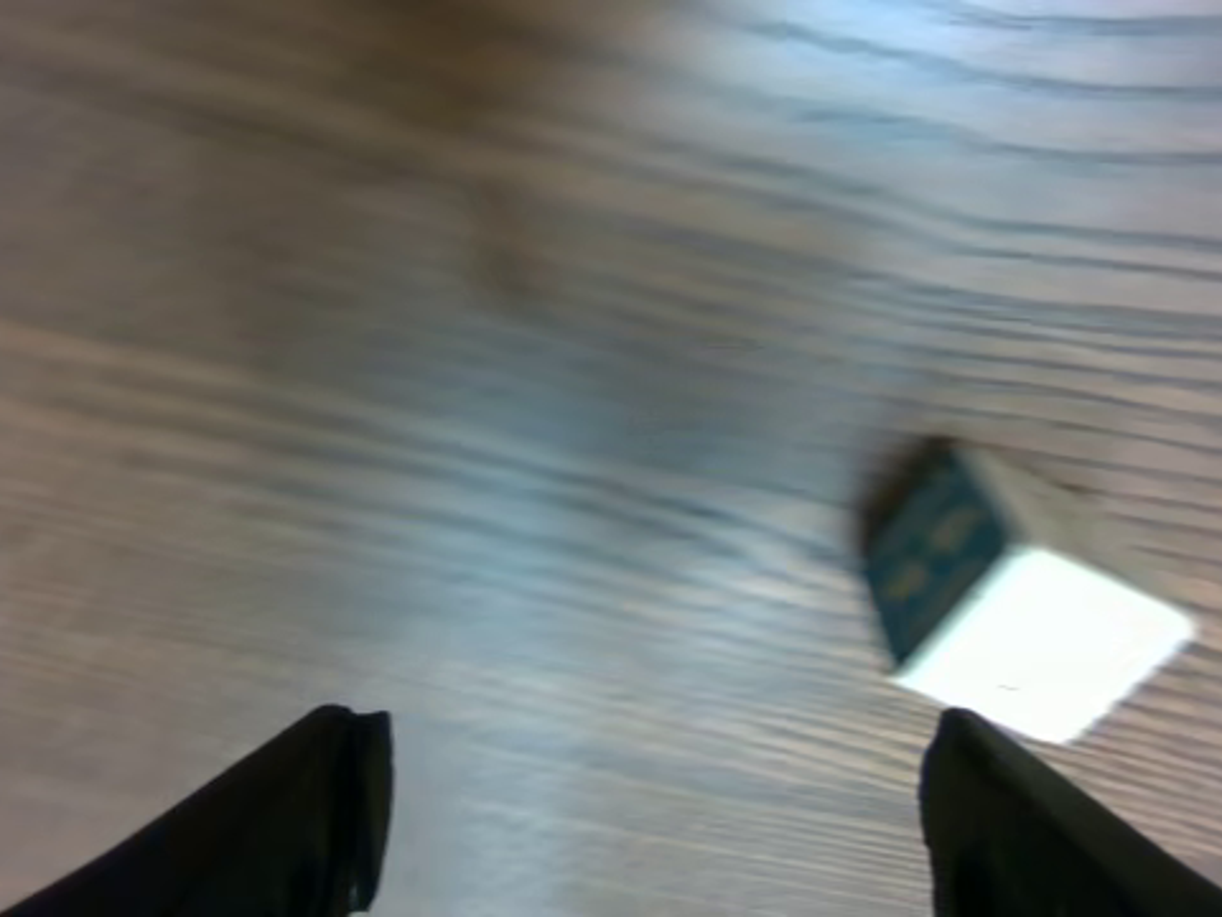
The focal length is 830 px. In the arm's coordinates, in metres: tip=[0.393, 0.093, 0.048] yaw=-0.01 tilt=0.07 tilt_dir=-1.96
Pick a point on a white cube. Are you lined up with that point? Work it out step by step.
White cube: at (1027, 625)
Spot straight below the gripper: (630, 498)
Error right in the picture ~ 0.055 m
Error up in the picture ~ 0.001 m
Picture right, in the arm's axes = (cos(yaw), sin(yaw)) = (cos(-0.01), sin(-0.01)) = (1.000, -0.010)
Picture up, in the arm's axes = (-sin(yaw), cos(yaw)) = (0.010, 1.000)
Move = error right * picture right + error up * picture up = 0.055 * (1.000, -0.010) + 0.001 * (0.010, 1.000) = (0.055, 0.000) m
New position = tip + move = (0.393, 0.093) + (0.055, 0.000) = (0.448, 0.093) m
Distance to move = sqrt(0.055**2 + 0.000**2) = 0.055 m
Lined up (within 0.02 m)? 0.055 >= 0.02, so no
